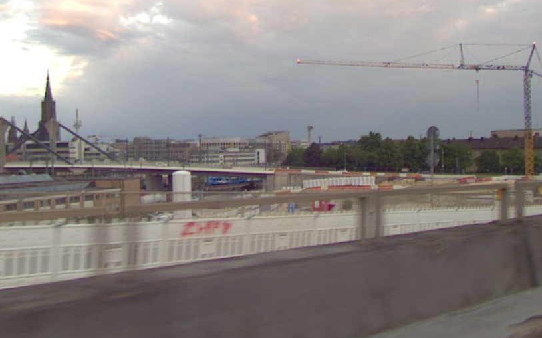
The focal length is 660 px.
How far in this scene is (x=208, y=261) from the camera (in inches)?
491

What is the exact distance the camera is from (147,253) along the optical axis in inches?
446

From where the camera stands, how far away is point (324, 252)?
15.2 metres

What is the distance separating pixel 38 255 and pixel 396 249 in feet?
34.8

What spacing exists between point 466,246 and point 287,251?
27.9 ft

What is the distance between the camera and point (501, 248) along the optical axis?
6.32 metres

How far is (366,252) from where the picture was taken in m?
16.5

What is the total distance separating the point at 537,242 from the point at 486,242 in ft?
3.33

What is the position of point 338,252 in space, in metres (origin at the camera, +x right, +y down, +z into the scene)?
(1.52, 1.87, 15.70)

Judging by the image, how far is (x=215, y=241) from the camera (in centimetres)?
1257

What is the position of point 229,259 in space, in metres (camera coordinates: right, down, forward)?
(-0.85, 1.71, 12.91)

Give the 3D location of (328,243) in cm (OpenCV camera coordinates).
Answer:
(124, 162, 1525)

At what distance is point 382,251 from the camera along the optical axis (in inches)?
642

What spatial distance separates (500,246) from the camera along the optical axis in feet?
20.7

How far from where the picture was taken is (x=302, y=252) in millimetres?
14573
